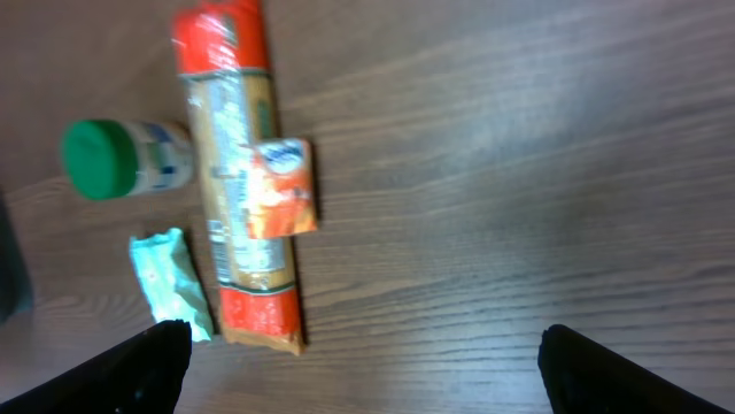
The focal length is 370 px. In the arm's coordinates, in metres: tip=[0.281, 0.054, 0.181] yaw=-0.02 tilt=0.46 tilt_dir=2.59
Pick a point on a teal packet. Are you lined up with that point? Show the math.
Teal packet: at (159, 253)
Going straight down, the gripper lands at: (470, 207)
Gap right in the image ≈ -0.299 m
Gap up in the image ≈ -0.071 m
Image right, in the arm's axes = (cos(yaw), sin(yaw)) = (cos(-0.02), sin(-0.02)) = (1.000, -0.020)
Image up, in the arm's axes = (-sin(yaw), cos(yaw)) = (0.020, 1.000)
Move = gap right × image right + gap up × image up = -0.299 × (1.000, -0.020) + (-0.071) × (0.020, 1.000) = (-0.300, -0.065) m
Target = tip + move = (0.281, 0.054) + (-0.300, -0.065) = (-0.019, -0.011) m
Distance to move = √((-0.300)² + (-0.065)²) = 0.307 m
Lined up (within 0.02 m)? 0.307 ≥ 0.02, so no
